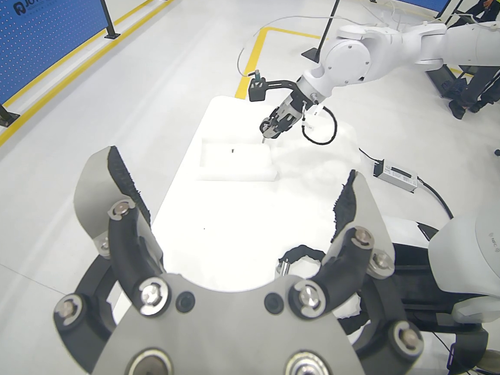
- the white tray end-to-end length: 24.6 centimeters
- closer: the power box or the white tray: The white tray
